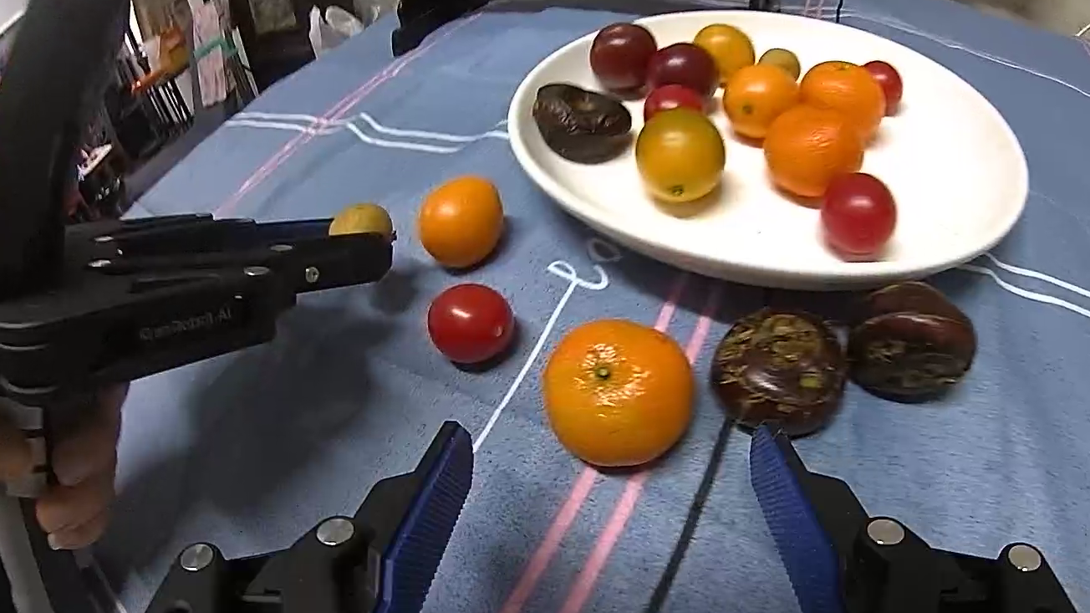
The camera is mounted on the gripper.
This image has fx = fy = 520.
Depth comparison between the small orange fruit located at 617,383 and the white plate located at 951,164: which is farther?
the white plate
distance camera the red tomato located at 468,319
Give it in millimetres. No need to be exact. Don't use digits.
one hundred sixty-seven millimetres
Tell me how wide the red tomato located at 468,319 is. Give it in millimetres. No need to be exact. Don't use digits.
twenty-nine millimetres
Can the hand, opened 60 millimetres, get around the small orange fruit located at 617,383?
yes
